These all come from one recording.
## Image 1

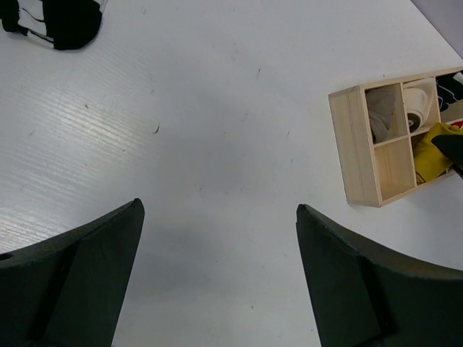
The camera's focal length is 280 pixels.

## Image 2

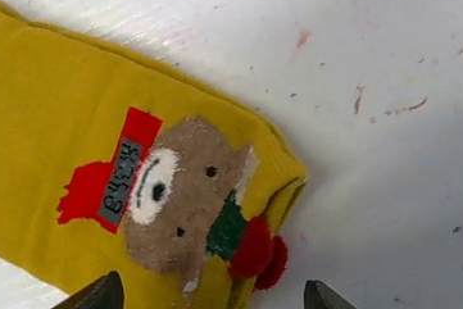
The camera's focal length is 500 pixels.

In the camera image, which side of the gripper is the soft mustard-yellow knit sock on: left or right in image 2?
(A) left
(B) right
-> (A) left
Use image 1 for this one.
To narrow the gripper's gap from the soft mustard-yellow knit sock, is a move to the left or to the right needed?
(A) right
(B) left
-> (A) right
